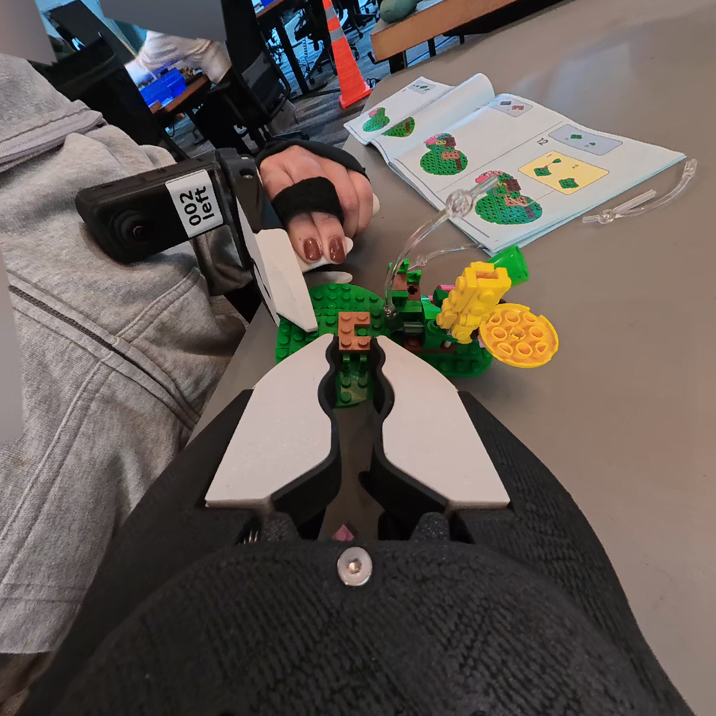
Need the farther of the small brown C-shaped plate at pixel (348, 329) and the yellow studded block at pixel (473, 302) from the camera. The small brown C-shaped plate.
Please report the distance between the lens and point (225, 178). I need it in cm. 17.8 cm.
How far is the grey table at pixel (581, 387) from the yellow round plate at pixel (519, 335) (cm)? 5.1 cm.
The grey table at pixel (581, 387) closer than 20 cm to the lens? Yes.
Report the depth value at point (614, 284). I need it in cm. 15.9 cm.
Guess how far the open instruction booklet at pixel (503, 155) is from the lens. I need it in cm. 25.0 cm.
